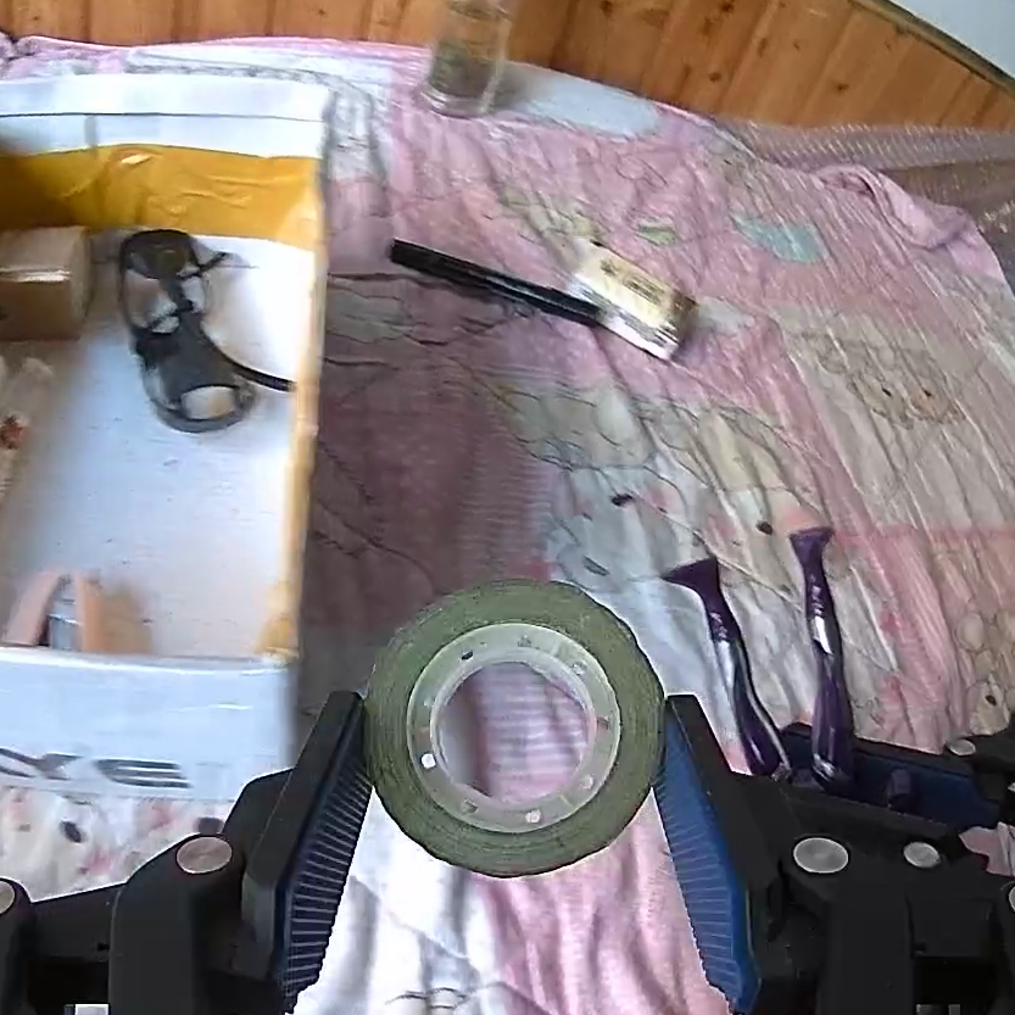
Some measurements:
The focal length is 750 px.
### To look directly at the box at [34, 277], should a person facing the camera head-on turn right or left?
right

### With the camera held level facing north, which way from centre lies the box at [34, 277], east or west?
west

